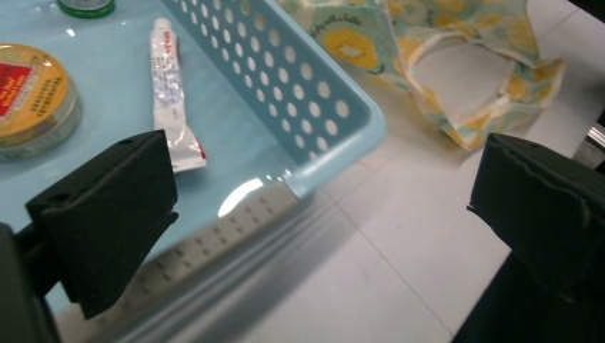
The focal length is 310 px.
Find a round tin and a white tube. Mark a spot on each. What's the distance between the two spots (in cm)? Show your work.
Round tin: at (29, 93), depth ~ 17.2 cm
White tube: at (171, 93), depth ~ 20.1 cm
Difference across the image ~ 6.9 cm
Depth difference = 20.1 - 17.2 = 2.9 cm
Distance = sqrt(difference across the image**2 + depth difference**2) = sqrt(6.9**2 + 2.9**2) = 7.5 cm
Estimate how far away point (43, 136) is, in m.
0.17
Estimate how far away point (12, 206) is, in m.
0.17
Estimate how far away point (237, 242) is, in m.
0.10
